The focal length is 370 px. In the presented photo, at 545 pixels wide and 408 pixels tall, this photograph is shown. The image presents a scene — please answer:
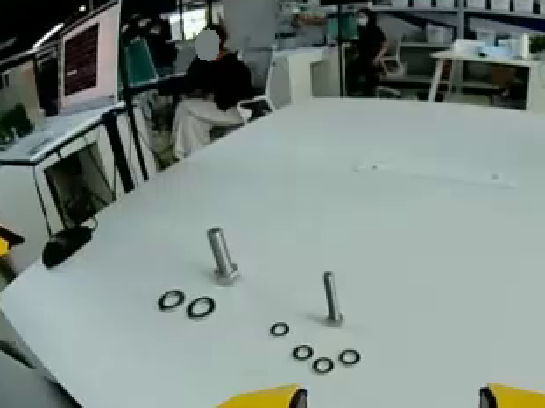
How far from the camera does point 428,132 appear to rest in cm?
83.9

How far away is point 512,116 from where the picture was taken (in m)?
0.906

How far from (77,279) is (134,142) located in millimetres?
1975

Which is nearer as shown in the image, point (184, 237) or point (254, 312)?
point (254, 312)

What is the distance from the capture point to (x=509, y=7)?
13.059 feet

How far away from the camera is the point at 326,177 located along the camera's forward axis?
67.7cm

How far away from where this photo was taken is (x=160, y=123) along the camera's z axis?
3330mm

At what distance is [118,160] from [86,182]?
1752 mm

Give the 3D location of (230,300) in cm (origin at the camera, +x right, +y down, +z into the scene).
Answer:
(-5.2, 10.9, 41.7)

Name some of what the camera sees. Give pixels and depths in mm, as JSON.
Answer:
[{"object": "small washers", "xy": [302, 352], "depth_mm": 327}, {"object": "thinner threaded stud", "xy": [330, 289], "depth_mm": 335}]

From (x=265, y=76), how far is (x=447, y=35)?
12.083 feet

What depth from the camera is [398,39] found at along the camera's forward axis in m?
5.036

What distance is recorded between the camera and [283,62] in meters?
3.705

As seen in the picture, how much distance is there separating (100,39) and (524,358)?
3.313ft

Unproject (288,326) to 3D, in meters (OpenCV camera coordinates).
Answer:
(0.012, 0.123, 0.361)

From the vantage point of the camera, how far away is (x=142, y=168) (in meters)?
2.237

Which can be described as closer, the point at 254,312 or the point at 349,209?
the point at 254,312

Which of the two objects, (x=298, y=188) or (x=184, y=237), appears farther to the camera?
(x=298, y=188)
